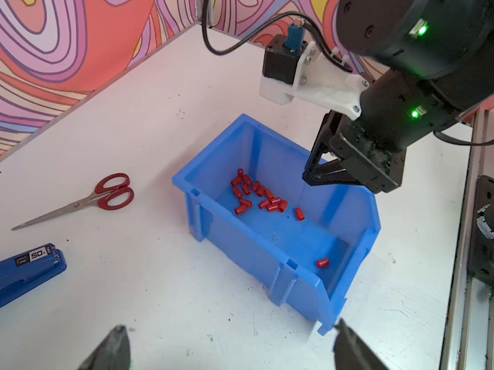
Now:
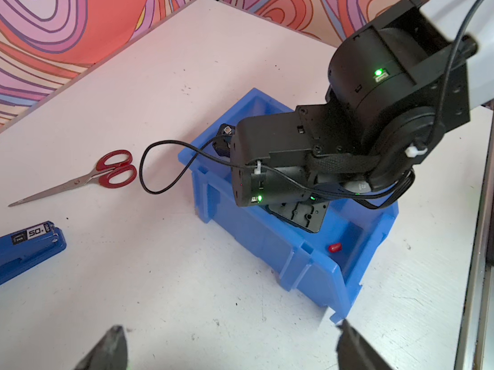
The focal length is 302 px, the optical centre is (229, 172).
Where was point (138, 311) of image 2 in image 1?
[136, 329]
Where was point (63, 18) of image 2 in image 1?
[64, 50]
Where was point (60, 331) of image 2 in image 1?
[60, 349]
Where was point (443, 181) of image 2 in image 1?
[426, 196]
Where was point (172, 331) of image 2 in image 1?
[167, 347]
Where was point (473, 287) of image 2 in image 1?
[455, 297]
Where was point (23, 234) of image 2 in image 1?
[26, 256]
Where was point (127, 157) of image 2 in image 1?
[124, 180]
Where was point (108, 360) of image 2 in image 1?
on the gripper
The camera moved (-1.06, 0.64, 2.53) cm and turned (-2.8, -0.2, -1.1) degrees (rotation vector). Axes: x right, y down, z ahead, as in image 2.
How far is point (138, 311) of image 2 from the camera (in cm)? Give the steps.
Same point in image 1: (136, 329)
Lens distortion: small, but non-square pixels can throw off triangulation
Depth by eye: about 35.8 cm
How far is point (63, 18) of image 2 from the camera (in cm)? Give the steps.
Same point in image 1: (64, 50)
Lens distortion: small, but non-square pixels can throw off triangulation
Depth by eye: about 55.1 cm
